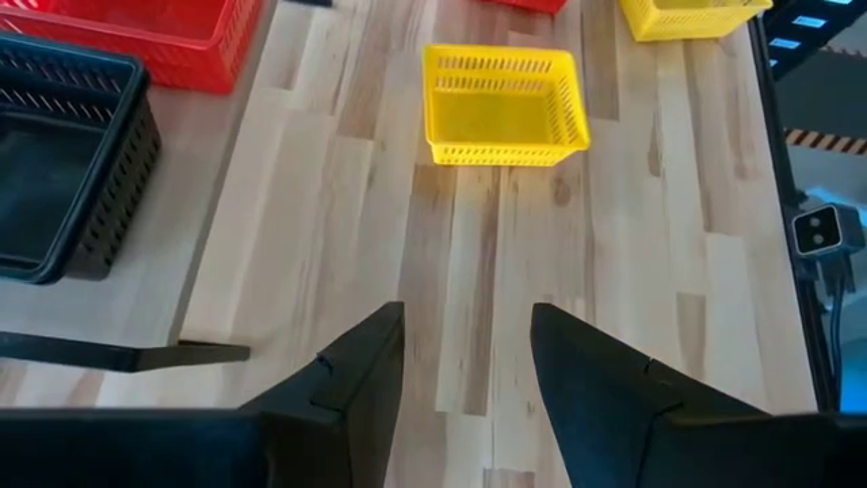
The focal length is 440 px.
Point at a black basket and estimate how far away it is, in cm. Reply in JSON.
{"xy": [79, 134], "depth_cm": 25.2}
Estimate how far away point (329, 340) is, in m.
0.377
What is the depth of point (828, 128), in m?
1.638
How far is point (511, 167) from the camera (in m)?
0.455
